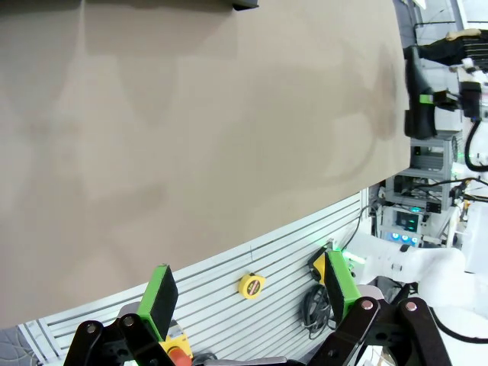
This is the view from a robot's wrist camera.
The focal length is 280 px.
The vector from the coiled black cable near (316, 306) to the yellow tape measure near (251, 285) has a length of 287 mm.
